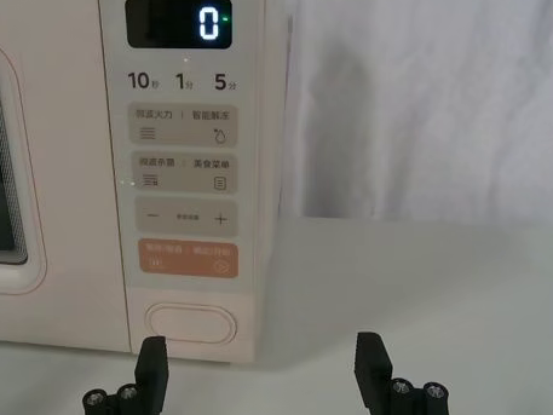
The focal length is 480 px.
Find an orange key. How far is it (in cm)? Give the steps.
Pixel: (189, 258)
Endpoints: (140, 255), (238, 261)
Size in pixels = sqrt((238 - 140)**2 + (261 - 255)**2) = 98 px
Real size ~ 5.8 cm
Distance from the camera = focal length * real size / size in pixels = 480 * 5.8 / 98 = 28.4 cm
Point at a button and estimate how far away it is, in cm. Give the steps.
Pixel: (189, 326)
Endpoints: (145, 322), (236, 325)
Size in pixels = sqrt((236 - 145)**2 + (325 - 322)**2) = 91 px
Real size ~ 5.7 cm
Distance from the camera = focal length * real size / size in pixels = 480 * 5.7 / 91 = 30.1 cm
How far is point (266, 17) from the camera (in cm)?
23.5
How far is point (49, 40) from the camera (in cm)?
24.2
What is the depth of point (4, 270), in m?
0.30
